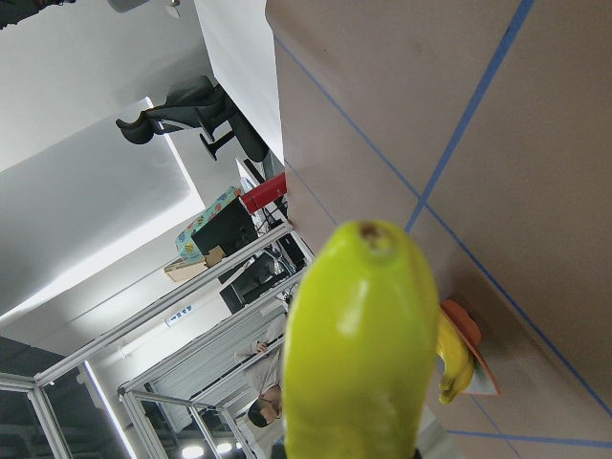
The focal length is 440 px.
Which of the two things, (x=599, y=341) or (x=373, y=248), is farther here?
(x=599, y=341)

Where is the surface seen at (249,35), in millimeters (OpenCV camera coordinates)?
(-153, -515, 1181)

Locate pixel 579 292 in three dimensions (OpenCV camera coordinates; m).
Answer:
(0.290, 0.068, 0.468)

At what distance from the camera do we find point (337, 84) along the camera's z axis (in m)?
0.678

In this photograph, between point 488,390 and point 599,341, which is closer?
point 599,341

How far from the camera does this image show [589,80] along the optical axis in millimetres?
331

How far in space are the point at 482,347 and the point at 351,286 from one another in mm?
742

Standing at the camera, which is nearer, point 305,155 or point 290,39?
point 290,39

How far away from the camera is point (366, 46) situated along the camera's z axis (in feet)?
1.820

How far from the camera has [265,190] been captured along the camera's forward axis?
1.363 metres

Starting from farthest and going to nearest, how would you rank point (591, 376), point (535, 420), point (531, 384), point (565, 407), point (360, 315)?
point (535, 420) → point (531, 384) → point (565, 407) → point (591, 376) → point (360, 315)

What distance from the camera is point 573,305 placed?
1.600 feet

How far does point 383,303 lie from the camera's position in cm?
9.1

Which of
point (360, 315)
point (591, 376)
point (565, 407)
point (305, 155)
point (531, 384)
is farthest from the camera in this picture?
point (305, 155)

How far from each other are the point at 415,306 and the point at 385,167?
619mm

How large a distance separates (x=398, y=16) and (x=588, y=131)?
0.230 m

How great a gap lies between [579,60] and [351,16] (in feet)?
0.976

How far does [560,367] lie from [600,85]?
15.69 inches

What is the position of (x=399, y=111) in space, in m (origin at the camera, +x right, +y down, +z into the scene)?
(0.121, -0.152, 0.574)

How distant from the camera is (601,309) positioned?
45.3 cm

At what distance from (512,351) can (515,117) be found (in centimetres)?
40.1

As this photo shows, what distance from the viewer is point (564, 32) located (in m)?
0.328

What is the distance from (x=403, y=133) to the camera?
1.947 feet
